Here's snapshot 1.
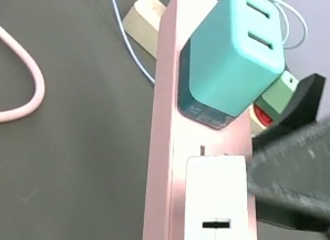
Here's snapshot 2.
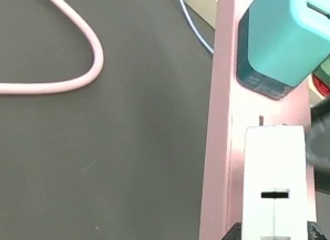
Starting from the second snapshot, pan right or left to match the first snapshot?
right
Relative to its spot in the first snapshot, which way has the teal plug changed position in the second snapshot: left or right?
right
